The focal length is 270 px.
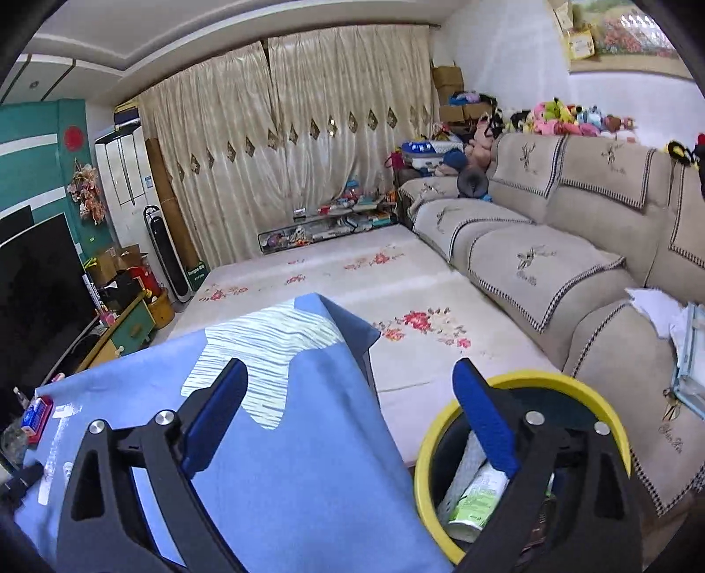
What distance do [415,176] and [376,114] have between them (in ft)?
2.911

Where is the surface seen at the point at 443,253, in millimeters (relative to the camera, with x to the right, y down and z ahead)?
(575, -219, 1589)

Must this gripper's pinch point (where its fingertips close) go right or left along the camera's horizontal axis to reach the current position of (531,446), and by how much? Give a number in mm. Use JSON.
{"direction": "right", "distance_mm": 49}

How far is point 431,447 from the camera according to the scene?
0.686 ft

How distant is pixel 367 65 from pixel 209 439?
299.3 cm

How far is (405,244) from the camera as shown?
6.493 ft

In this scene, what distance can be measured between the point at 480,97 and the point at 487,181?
0.878 meters

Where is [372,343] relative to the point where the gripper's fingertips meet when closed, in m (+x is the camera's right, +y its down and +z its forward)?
(0.036, 0.053, 0.315)

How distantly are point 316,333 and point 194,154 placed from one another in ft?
9.187

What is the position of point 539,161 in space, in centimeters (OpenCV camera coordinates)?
(118.5, -79.2, 123.8)

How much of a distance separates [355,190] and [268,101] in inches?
51.42

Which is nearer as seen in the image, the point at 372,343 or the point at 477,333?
the point at 372,343

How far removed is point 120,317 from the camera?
1.429 meters

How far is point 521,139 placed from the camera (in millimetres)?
1387

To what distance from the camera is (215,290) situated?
1.944 metres

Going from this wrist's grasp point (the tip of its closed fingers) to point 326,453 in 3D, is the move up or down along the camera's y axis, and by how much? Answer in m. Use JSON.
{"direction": "down", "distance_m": 0.097}

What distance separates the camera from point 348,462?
0.594 feet

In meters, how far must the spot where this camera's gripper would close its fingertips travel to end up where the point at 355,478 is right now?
0.113

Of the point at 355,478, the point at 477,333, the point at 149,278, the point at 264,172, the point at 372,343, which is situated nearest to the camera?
the point at 355,478

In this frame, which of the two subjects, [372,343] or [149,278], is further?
[149,278]

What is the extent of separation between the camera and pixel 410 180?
1.989 m

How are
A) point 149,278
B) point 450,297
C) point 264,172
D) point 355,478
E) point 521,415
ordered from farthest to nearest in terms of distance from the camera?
point 264,172 → point 149,278 → point 450,297 → point 355,478 → point 521,415

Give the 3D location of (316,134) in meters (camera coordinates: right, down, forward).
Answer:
(-0.328, -1.523, 2.349)

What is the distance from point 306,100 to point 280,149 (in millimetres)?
573

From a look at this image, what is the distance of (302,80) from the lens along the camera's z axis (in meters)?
2.033

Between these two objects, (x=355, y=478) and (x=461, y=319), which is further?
(x=461, y=319)

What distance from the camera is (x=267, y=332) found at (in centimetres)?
32.5
